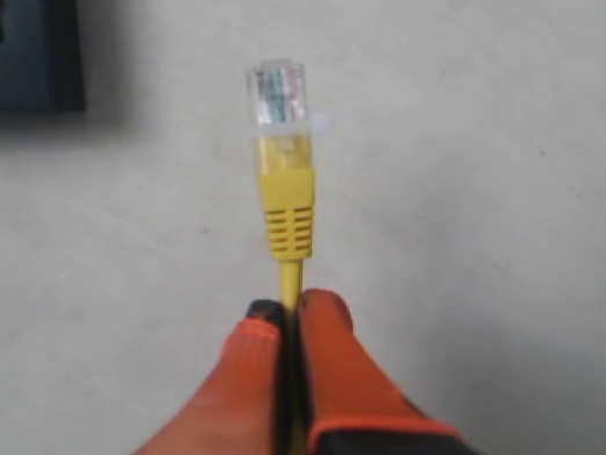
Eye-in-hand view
Q1. 75 mm — is the point at 182,150 closer than that to the camera? True or false?
A1. False.

Q2. Is the point at 584,307 at less than 100 mm from the camera? True or false?
A2. False.

Q3. What's the distance to the point at 603,371 from the camera position in millimeters? Leave out the unit.
A3. 199

